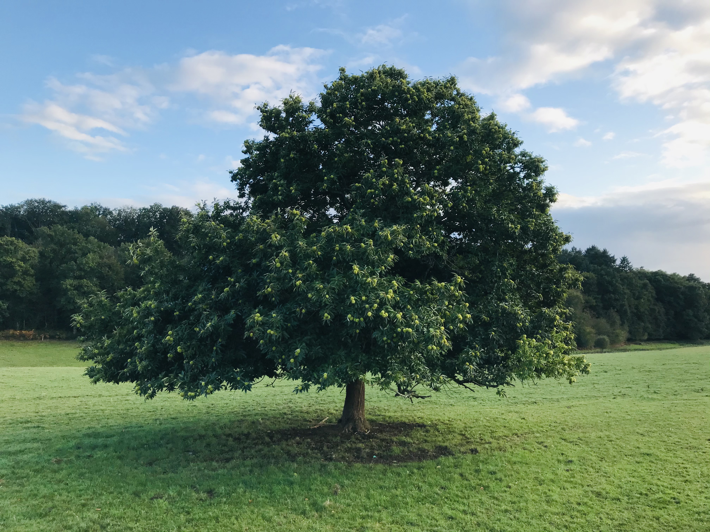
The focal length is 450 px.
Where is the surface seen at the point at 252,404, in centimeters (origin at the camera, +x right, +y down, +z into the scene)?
(-565, 764, 2495)

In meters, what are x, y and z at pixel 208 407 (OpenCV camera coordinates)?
(-7.75, 7.47, 23.92)

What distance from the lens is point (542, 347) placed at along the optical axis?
490 inches

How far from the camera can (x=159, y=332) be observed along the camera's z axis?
479 inches

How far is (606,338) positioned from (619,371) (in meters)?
42.6

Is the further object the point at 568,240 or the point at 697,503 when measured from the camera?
the point at 568,240

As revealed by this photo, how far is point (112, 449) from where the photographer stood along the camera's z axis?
15352 millimetres

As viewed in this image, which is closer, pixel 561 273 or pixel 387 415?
pixel 561 273

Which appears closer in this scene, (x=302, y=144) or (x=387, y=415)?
(x=302, y=144)

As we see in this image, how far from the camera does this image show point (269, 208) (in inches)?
554

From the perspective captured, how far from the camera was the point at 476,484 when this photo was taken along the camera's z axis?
12.3 m

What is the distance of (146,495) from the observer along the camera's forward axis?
37.0 ft

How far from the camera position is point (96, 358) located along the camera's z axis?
523 inches

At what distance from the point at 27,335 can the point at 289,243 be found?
238 ft

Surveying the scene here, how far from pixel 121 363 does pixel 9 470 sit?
4.47m

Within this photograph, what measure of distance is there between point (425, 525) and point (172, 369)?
289 inches

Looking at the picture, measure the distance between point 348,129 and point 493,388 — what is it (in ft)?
76.1

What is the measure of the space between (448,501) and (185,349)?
746cm

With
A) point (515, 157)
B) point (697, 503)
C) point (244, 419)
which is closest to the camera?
point (697, 503)

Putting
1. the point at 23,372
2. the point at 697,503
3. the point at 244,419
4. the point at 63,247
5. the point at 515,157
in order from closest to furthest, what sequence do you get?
the point at 697,503, the point at 515,157, the point at 244,419, the point at 23,372, the point at 63,247

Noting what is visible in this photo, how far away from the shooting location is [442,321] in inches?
418

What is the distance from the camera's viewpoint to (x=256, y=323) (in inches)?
402

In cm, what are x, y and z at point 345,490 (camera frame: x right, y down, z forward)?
(-24, 577, 1166)
